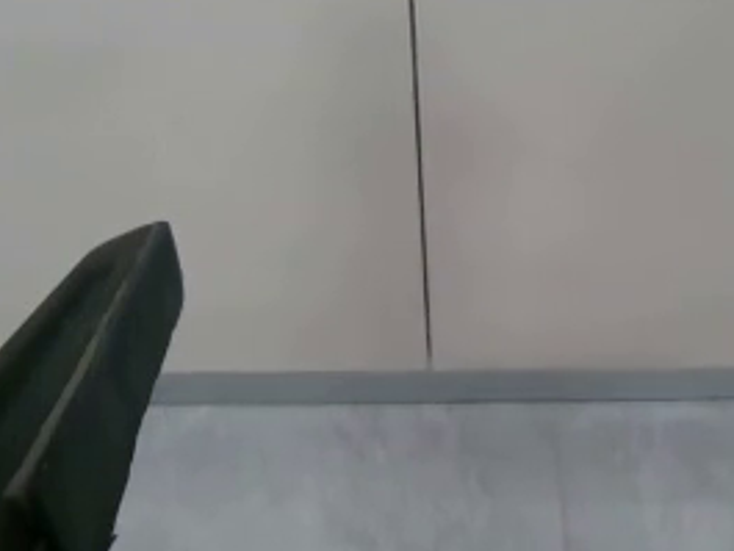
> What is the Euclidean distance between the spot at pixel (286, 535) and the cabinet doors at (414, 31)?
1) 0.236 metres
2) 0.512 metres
2) 0.512 metres
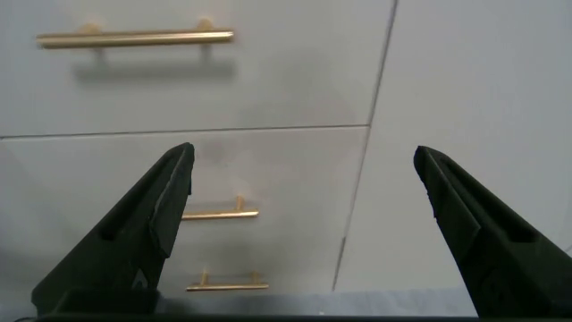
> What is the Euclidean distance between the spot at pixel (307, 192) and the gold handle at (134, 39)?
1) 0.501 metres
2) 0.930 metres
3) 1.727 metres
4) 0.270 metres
4) 0.270 metres
